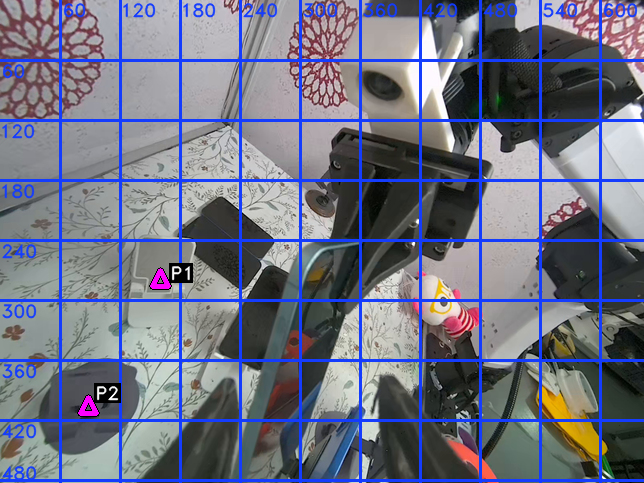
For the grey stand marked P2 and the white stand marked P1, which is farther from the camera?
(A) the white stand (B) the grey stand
(A)
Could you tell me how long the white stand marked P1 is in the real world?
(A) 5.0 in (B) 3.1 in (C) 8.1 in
(A)
